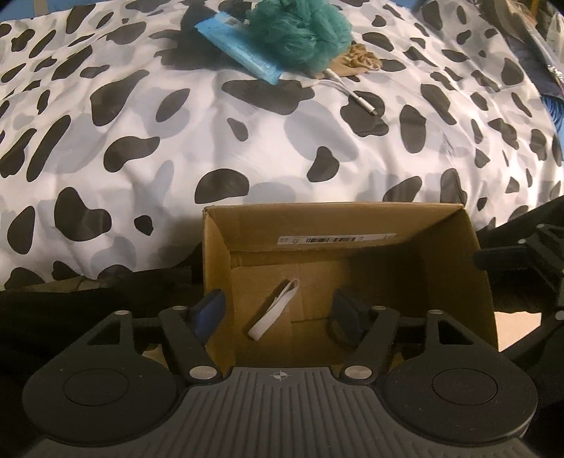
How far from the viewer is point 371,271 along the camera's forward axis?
354mm

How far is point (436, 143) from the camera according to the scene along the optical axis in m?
0.281

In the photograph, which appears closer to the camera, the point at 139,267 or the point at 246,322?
the point at 139,267

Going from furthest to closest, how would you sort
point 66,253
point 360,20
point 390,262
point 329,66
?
1. point 360,20
2. point 390,262
3. point 329,66
4. point 66,253

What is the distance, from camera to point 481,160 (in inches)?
11.32

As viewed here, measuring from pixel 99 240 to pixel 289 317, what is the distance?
24.6cm

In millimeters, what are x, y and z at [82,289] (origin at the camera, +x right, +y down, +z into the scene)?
(-249, 69, 257)

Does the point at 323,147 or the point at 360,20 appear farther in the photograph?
the point at 360,20

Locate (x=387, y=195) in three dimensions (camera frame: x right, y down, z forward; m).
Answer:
(0.121, -0.044, 0.276)

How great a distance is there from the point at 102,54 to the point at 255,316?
17.90 inches

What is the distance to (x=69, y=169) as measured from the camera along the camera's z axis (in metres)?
0.202

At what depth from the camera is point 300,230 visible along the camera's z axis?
0.235m

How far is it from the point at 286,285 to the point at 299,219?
14.3 cm

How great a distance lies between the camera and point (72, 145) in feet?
0.677

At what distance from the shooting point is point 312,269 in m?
0.349

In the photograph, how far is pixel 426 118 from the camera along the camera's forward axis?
11.38 inches

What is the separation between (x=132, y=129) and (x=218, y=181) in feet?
0.367

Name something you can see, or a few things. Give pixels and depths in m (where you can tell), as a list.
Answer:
- white strap (275, 310): 0.318 m
- duvet (140, 148): 0.219 m
- white adapter cable (357, 98)
- open cardboard box (331, 211): 0.207 m
- blue packet (239, 49): 0.253 m
- teal bath pouf (300, 31): 0.229 m
